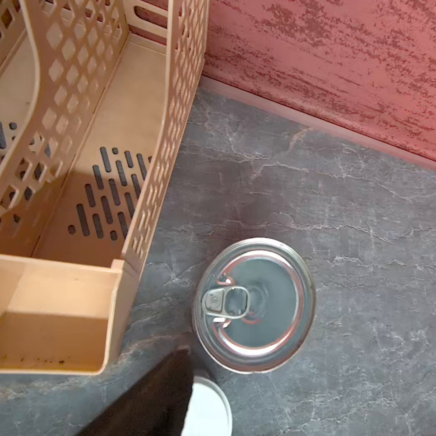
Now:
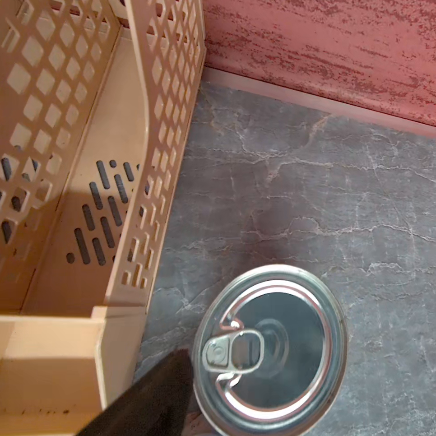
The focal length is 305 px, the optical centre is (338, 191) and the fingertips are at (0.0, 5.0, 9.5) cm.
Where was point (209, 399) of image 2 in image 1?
[206, 336]
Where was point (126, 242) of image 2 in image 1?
[139, 212]
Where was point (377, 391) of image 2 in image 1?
[335, 364]
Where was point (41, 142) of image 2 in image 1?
[61, 125]
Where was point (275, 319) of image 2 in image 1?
[260, 281]
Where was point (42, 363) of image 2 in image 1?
[56, 310]
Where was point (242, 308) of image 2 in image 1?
[234, 269]
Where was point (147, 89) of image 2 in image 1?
[168, 91]
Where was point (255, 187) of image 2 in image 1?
[240, 183]
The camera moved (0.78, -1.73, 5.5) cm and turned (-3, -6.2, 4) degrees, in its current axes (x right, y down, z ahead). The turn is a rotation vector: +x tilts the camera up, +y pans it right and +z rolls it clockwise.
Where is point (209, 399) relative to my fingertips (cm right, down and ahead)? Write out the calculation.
Match in image 1: (206, 336)
Lens distortion: small
Corrected for the turn = (206, 336) rotated by (3, 6.2, -4) degrees = (255, 319)
Parallax in y = 319 − 399 = -80 px
Pixels from centre = 319 − 191 = 128 px
Depth = (focal length × move down − pixels from centre × move ahead) ÷ parallax = (305 × (-1.73) − 128 × 5.5) ÷ (-80) = (-527.65 − 704) ÷ (-80) = -1231.65 ÷ (-80) = 15.4 cm
Right of the camera ≈ -6.5 cm
Down from the camera ≈ 9.9 cm
From the fingertips = (right, down, depth) − fingertips = (-6.5, 9.9, 15.4) − (0.0, 5.0, 9.5) = (-6.5, 4.9, 5.9) cm
Between the fingers? no
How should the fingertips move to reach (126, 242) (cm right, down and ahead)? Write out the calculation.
Match in image 1: (139, 212)
Lens distortion: small
Corrected for the turn = (139, 212) rotated by (3, 6.2, -4) degrees = (185, 207)
Parallax in x = 185 − 126 = 59 px
Pixels from centre = 185 − 338 = -153 px
Depth = (focal length × move right − pixels from centre × move ahead) ÷ parallax = (305 × 0.78 − (-153) × 5.5) ÷ 59 = (237.9 − (-841.5)) ÷ 59 = 1079.4 ÷ 59 = 18.3 cm
Right of the camera ≈ -12.7 cm
Down from the camera ≈ 2.9 cm
From the fingertips = (right, down, depth) − fingertips = (-12.7, 2.9, 18.3) − (0.0, 5.0, 9.5) = (-12.7, -2.1, 8.8) cm
Between the fingers? no
